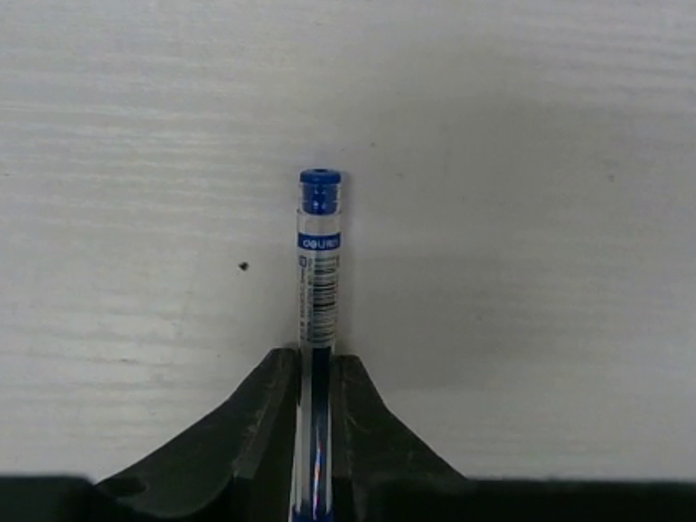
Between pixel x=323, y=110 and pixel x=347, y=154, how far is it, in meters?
0.010 m
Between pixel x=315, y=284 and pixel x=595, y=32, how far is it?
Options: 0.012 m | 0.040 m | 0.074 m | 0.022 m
0.074 m
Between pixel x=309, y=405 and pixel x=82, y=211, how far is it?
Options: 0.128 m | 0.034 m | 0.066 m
0.066 m
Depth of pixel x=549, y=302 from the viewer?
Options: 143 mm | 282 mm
143 mm
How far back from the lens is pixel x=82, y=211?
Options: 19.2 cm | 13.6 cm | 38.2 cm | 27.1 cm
13.6 cm
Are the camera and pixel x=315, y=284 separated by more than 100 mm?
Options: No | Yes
Yes
